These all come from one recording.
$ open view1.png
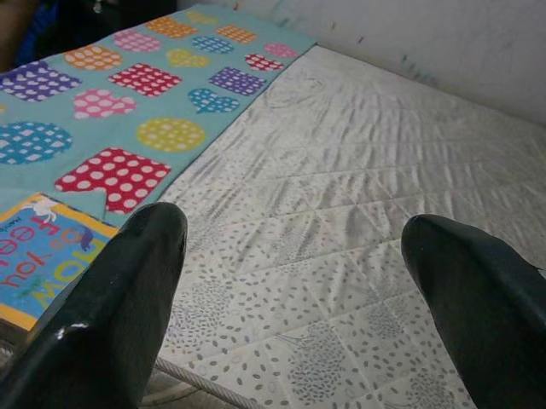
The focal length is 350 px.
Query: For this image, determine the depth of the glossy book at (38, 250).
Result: Approximately 431 millimetres.
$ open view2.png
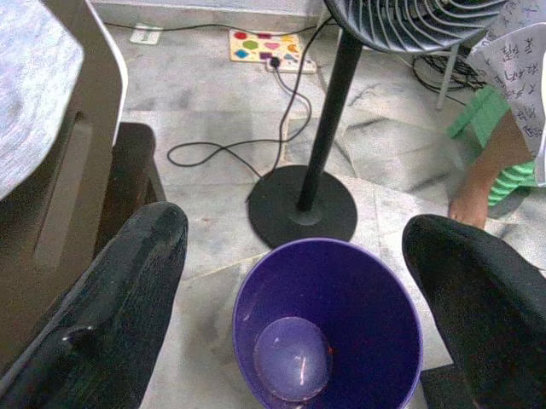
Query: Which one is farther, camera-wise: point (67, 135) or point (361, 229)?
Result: Point (361, 229).
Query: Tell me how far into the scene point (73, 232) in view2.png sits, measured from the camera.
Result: Approximately 243 millimetres.
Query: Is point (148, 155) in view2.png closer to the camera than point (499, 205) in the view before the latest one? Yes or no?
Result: Yes.
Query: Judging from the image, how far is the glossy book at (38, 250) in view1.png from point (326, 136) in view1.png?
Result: Approximately 619 millimetres.
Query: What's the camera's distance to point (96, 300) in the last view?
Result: Approximately 60 millimetres.
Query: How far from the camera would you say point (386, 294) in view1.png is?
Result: Approximately 522 millimetres.
